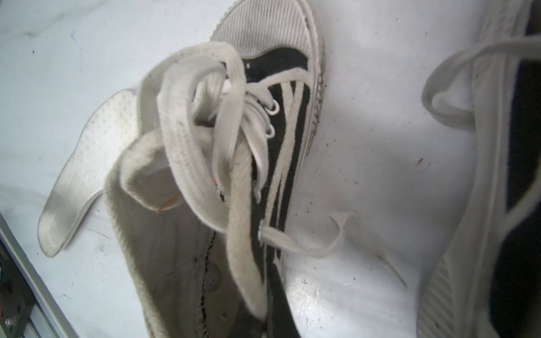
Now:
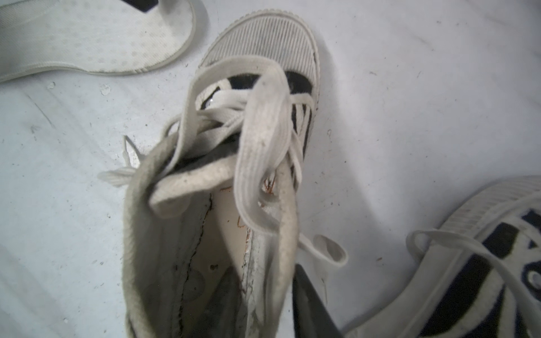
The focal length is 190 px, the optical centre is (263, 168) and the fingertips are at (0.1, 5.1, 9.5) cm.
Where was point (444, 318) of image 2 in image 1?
[522, 166]
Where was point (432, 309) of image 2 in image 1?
[506, 168]
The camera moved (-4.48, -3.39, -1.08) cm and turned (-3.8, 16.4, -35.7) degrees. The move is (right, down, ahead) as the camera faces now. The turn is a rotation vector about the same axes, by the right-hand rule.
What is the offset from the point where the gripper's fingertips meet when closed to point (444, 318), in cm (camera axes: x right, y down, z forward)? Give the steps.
In image 1: (522, 166)
Lens distortion: small
Without the rotation = (522, 166) rotated by (3.8, -16.4, 35.7) degrees = (378, 255)
Shift in x = 378 − 444 = -66 px
Pixels from centre = 378 − 263 = 115 px
Depth = (focal length × move right − pixels from centre × move ahead) ÷ shift = (190 × (-4.48) − 115 × (-1.08)) ÷ (-66) = (-851.2 − (-124.2)) ÷ (-66) = -727 ÷ (-66) = 11.0 cm
Right of the camera ≈ 10.6 cm
Down from the camera ≈ 8.1 cm
From the fingertips = (right, down, depth) − fingertips = (10.6, 8.1, 11.0) − (0.1, 5.1, 9.5) = (10.5, 3.0, 1.5) cm
Between the fingers? no
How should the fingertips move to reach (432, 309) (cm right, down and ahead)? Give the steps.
In image 1: (506, 168)
Lens distortion: small
Without the rotation = (506, 168) rotated by (3.8, -16.4, 35.7) degrees = (370, 251)
Shift in x = 370 − 432 = -62 px
Pixels from centre = 370 − 263 = 107 px
Depth = (focal length × move right − pixels from centre × move ahead) ÷ shift = (190 × (-4.48) − 107 × (-1.08)) ÷ (-62) = (-851.2 − (-115.56)) ÷ (-62) = -735.64 ÷ (-62) = 11.9 cm
Right of the camera ≈ 10.7 cm
Down from the camera ≈ 8.3 cm
From the fingertips = (right, down, depth) − fingertips = (10.7, 8.3, 11.9) − (0.1, 5.1, 9.5) = (10.6, 3.2, 2.4) cm
Between the fingers? no
